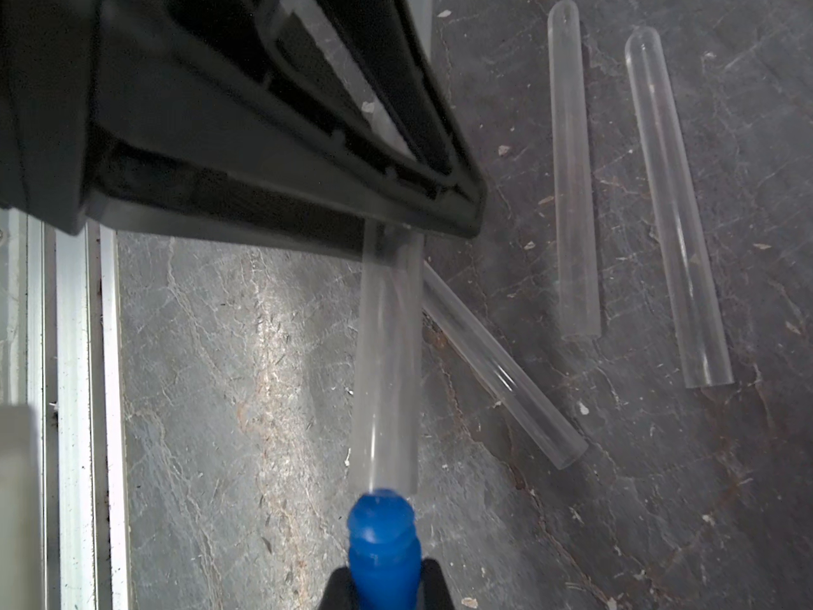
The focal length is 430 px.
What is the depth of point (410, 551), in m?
0.086
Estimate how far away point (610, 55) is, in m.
0.201
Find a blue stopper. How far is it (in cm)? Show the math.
Pixel: (383, 551)
Endpoints: (348, 559), (420, 556)
Size in the image = √((420 − 348)² + (559 − 556)²) = 72 px
Actual size ≈ 1.5 cm
Distance from the camera = focal length × actual size / size in the image = 430 × 1.5 / 72 = 9.0 cm
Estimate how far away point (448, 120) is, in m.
0.099
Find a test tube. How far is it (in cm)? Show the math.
Pixel: (676, 211)
Endpoints: (638, 29), (710, 385)
Size in the image = √((710 − 638)² + (385 − 29)²) = 363 px
Actual size ≈ 15.1 cm
Distance from the camera = focal length × actual size / size in the image = 430 × 15.1 / 363 = 17.9 cm
